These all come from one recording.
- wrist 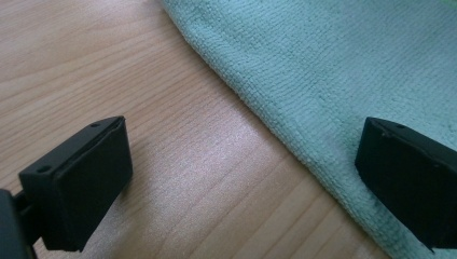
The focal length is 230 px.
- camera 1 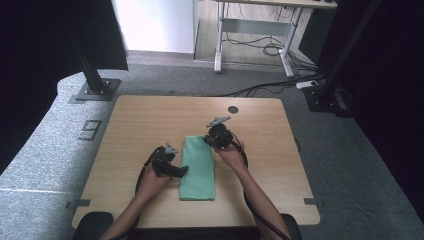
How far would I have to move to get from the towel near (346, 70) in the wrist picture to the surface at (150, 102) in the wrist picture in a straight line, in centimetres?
8.9 centimeters
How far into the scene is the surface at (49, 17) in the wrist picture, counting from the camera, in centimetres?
12.7 centimeters
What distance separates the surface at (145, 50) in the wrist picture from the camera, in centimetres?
12.0 centimeters
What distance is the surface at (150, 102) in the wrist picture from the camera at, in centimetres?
10.8 centimeters
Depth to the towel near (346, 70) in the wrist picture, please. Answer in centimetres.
10.2 centimeters
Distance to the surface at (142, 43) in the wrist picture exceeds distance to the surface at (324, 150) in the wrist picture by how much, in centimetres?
3.6 centimeters
